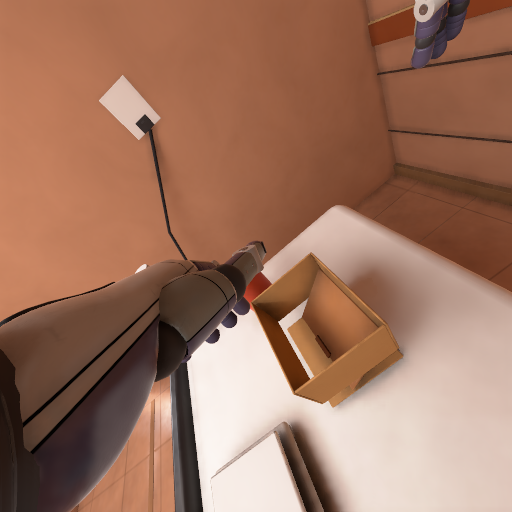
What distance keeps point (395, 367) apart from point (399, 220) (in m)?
1.343

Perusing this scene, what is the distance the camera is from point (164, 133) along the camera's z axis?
99.7 cm

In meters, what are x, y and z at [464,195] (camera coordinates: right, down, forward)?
(1.194, -0.346, 1.241)

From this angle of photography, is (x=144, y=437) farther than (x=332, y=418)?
Yes

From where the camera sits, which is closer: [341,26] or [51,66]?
[51,66]

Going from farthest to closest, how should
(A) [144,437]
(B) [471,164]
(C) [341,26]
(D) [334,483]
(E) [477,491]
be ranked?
(A) [144,437], (B) [471,164], (C) [341,26], (D) [334,483], (E) [477,491]

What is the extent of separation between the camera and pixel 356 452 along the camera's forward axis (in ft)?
0.947

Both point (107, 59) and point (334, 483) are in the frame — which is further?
point (107, 59)

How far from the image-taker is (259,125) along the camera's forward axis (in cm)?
111.9

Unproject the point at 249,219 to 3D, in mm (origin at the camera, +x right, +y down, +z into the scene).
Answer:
(-42, -234, 1391)

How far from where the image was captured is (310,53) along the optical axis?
3.381 feet

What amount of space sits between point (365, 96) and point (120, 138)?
1.308 meters

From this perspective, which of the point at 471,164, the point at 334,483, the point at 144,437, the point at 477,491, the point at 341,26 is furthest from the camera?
the point at 144,437

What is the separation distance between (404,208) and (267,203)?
0.895 metres

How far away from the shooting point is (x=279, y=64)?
1011 millimetres

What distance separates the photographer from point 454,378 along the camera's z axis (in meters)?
0.276

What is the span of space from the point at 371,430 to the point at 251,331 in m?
0.270

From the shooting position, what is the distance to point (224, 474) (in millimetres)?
318

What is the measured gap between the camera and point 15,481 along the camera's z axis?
3.4 centimetres

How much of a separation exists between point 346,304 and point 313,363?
0.132 metres

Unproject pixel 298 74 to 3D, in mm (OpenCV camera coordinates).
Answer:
(208, -887, 1059)

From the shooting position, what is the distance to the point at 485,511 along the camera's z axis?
0.214m

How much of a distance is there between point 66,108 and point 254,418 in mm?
1226
